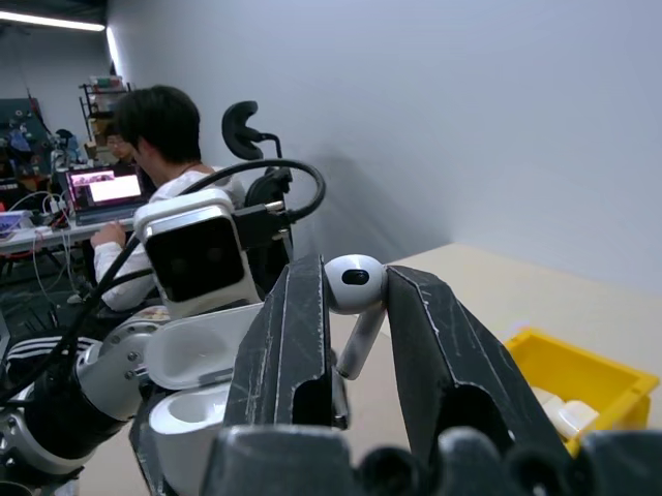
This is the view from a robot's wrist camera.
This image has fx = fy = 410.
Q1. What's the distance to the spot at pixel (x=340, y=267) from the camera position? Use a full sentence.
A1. The z-distance from the camera to the spot at pixel (x=340, y=267) is 102 mm.

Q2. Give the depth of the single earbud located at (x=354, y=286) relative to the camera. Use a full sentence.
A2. The camera sees the single earbud located at (x=354, y=286) at a depth of 99 mm.

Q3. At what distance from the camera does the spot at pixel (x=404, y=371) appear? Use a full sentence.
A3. The spot at pixel (x=404, y=371) sits 80 mm from the camera.

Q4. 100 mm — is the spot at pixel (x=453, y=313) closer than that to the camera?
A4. yes

